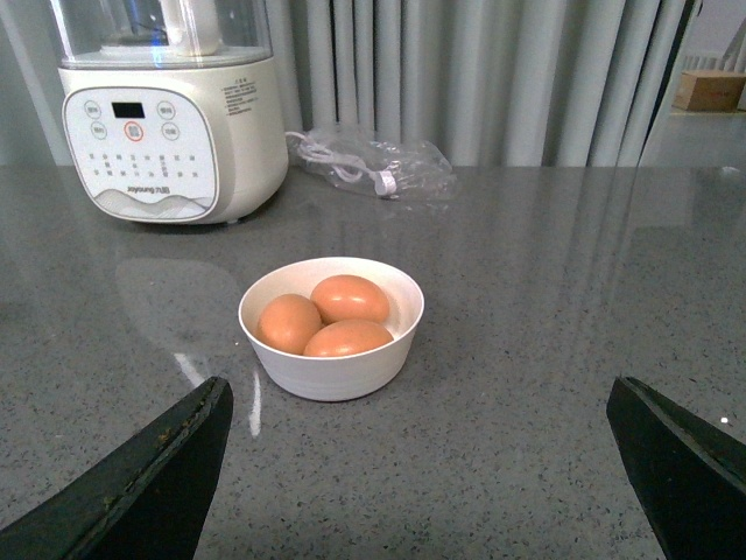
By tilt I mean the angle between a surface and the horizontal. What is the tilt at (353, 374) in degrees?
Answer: 75 deg
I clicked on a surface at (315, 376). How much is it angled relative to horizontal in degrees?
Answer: 75 deg
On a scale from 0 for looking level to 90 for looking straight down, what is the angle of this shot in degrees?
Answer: 30 deg
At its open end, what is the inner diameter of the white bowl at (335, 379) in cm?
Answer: 11.0 centimetres
